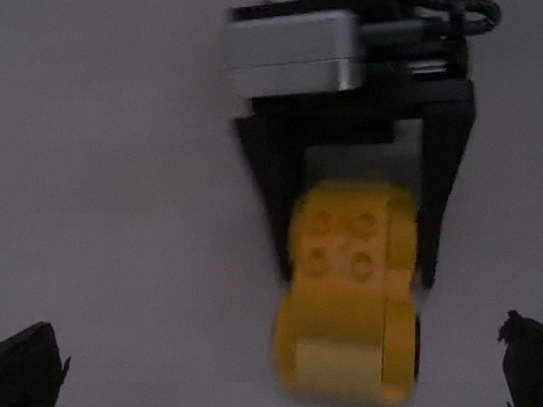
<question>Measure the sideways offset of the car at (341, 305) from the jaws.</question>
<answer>23 millimeters right</answer>
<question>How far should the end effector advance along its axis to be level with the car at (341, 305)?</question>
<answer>66 millimeters</answer>
